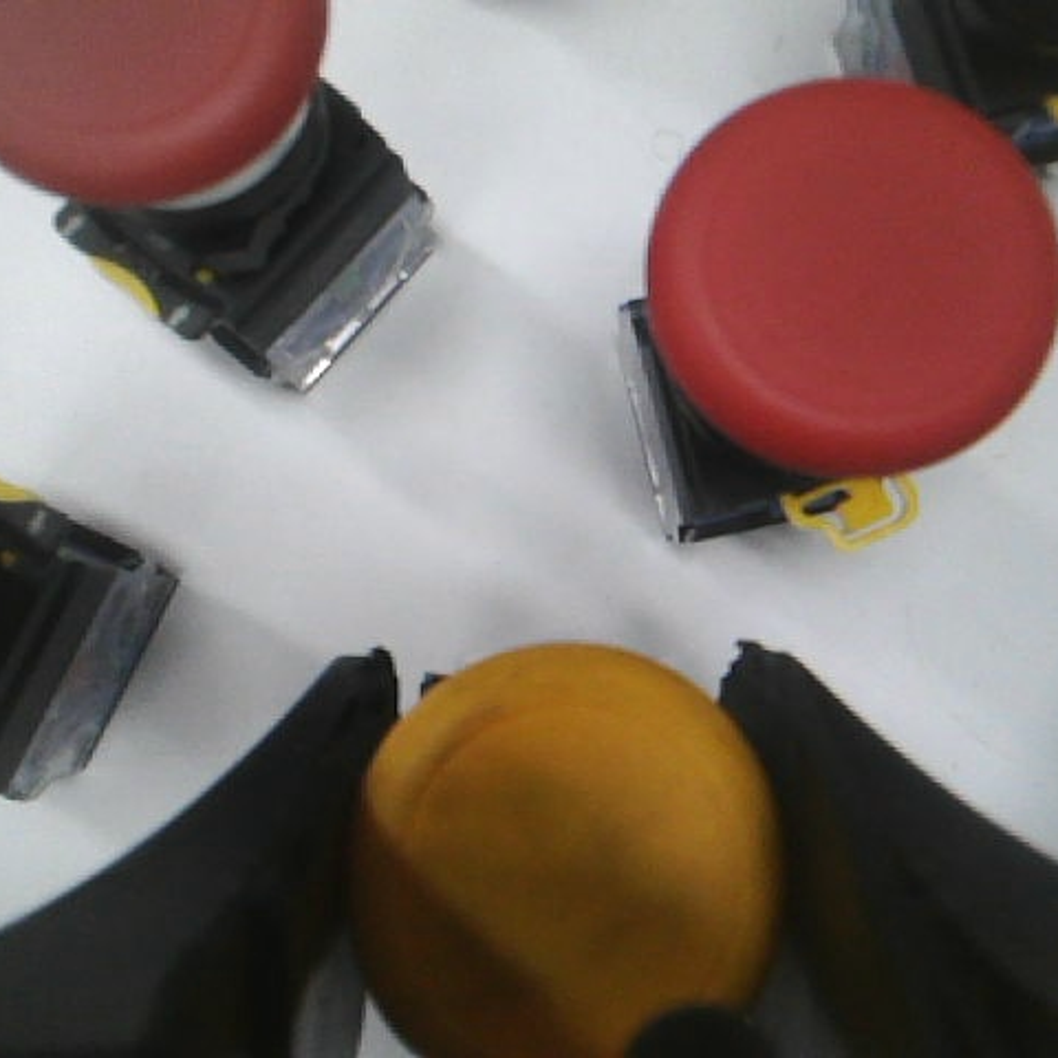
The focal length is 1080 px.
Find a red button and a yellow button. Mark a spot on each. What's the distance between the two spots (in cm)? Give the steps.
Red button: pixel (854, 263), depth ≈ 9.9 cm
Yellow button: pixel (569, 871), depth ≈ 9.2 cm
Gap across the image ≈ 5.9 cm
Depth gap = 9.9 - 9.2 = 0.7 cm
Total distance = √(gap across the image² + depth gap²) = √(5.9² + 0.7²) = 5.9 cm
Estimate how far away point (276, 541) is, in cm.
17.0
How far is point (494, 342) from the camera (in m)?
0.175
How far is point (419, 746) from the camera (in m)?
0.096
